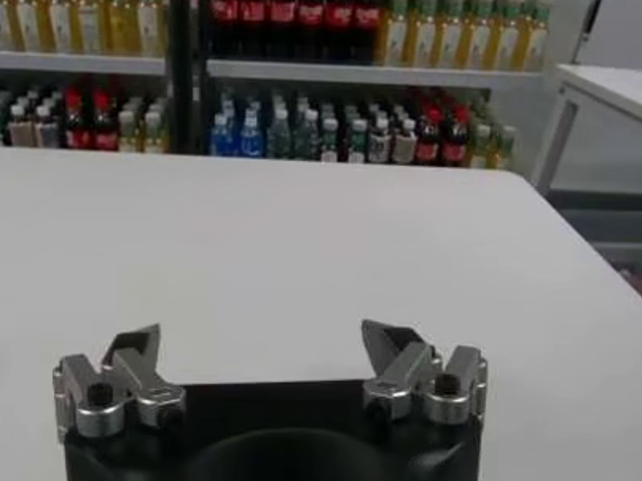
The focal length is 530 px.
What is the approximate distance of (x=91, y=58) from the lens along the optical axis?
127.1cm

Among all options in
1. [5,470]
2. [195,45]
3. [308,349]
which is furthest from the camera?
[195,45]

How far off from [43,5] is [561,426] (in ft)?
4.586

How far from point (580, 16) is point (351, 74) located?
1.799 ft

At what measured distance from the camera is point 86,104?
1380 millimetres

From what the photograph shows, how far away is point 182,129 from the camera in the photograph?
1.325 metres

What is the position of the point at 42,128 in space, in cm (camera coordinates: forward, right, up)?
(134.3, -73.9, 29.8)

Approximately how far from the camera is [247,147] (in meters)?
1.440

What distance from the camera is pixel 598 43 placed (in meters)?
1.990

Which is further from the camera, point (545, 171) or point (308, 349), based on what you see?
point (545, 171)

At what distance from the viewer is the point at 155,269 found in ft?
1.431

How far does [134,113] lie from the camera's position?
1389mm

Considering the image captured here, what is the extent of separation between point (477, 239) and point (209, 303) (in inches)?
10.88

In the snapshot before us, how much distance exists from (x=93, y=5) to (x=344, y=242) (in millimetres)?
1095

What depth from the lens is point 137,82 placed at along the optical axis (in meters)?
1.497

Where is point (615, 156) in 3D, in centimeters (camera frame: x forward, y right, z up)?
(222.3, 117.1, 33.2)

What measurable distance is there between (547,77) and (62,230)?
4.336 ft

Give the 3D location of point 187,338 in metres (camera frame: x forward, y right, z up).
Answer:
(0.370, -0.096, -0.070)

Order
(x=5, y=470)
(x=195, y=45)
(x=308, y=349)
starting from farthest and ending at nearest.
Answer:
(x=195, y=45)
(x=308, y=349)
(x=5, y=470)

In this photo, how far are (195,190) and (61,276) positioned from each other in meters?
0.186

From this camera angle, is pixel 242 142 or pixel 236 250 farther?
pixel 242 142

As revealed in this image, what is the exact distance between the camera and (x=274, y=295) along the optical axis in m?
0.424

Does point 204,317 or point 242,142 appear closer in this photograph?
point 204,317
